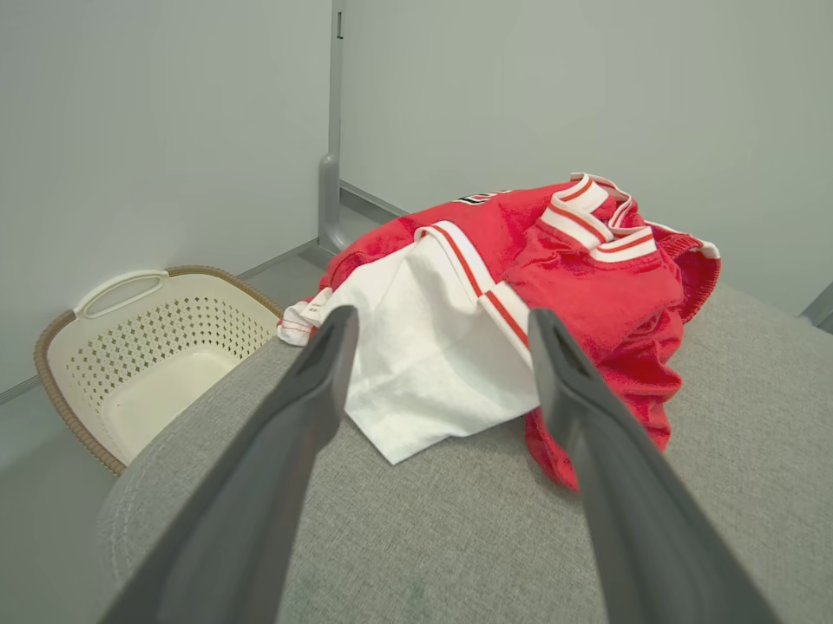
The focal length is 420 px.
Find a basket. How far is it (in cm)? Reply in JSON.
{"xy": [152, 346], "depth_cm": 62.1}
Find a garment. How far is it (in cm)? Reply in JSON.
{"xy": [586, 277], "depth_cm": 21.0}
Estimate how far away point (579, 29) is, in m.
0.630
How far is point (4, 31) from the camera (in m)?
0.327
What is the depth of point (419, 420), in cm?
22.7
